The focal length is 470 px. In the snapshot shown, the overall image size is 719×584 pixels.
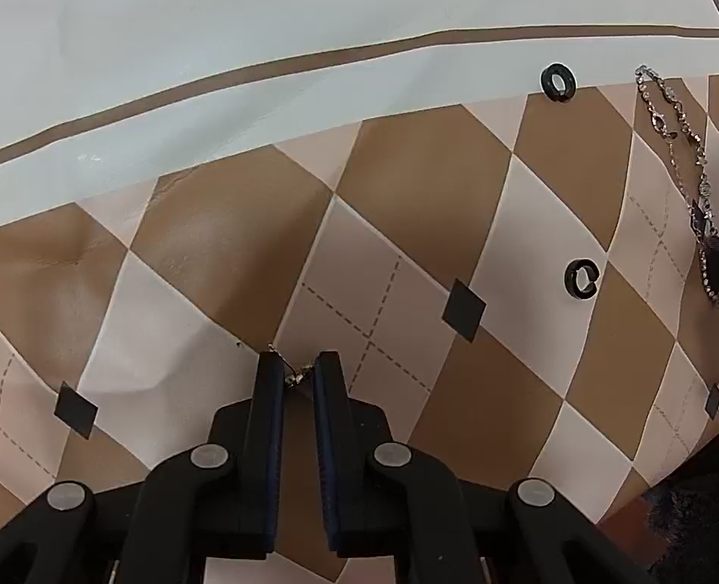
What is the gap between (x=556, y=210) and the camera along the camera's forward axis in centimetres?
14.3

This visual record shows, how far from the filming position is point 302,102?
12.4cm

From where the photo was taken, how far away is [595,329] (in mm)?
148

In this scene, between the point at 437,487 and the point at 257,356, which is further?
the point at 257,356

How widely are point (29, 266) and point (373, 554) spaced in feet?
0.39

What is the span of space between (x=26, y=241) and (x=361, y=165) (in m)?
0.10

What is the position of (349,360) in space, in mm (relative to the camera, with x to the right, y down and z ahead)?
(-3, 20, 132)

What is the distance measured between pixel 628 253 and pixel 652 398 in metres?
0.06

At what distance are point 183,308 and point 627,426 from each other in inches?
6.48

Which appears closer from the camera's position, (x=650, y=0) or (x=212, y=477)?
(x=212, y=477)

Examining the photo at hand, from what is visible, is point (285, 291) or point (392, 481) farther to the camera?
point (285, 291)

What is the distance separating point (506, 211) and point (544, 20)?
75 mm

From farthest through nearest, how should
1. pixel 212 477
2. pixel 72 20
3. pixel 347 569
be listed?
1. pixel 347 569
2. pixel 72 20
3. pixel 212 477

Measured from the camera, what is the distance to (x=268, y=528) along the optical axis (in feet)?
0.21

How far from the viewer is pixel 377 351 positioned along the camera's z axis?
13.4 centimetres

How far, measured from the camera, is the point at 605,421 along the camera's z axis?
152 millimetres

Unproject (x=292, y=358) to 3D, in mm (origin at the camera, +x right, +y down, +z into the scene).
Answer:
(-19, 19, 129)

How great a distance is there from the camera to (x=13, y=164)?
10.8 centimetres

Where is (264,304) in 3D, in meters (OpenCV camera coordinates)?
(-0.026, 0.004, 0.127)

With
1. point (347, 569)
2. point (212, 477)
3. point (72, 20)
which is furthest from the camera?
point (347, 569)

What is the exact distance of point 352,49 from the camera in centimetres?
12.6

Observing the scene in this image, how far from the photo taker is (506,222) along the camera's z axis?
139 mm

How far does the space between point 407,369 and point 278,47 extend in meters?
0.10
